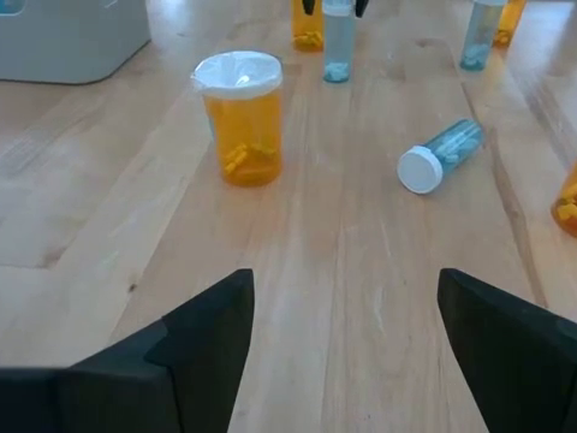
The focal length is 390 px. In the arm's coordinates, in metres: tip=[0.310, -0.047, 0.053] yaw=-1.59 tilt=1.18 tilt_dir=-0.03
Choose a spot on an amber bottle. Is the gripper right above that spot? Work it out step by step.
Amber bottle: at (241, 114)
Spot straight below the gripper: (335, 386)
Gap right in the image ~ -0.047 m
Gap up in the image ~ 0.115 m
Image right, in the arm's axes = (cos(yaw), sin(yaw)) = (cos(-1.59), sin(-1.59)) = (-0.019, -1.000)
Image up, in the arm's axes = (-sin(yaw), cos(yaw)) = (1.000, -0.019)
Move = gap right * image right + gap up * image up = -0.047 * (-0.019, -1.000) + 0.115 * (1.000, -0.019) = (0.116, 0.045) m
Target = tip + move = (0.310, -0.047) + (0.116, 0.045) = (0.426, -0.002) m
Length of the move = sqrt(0.116**2 + 0.045**2) = 0.124 m
Lined up (within 0.02 m)? 0.124 >= 0.02, so no
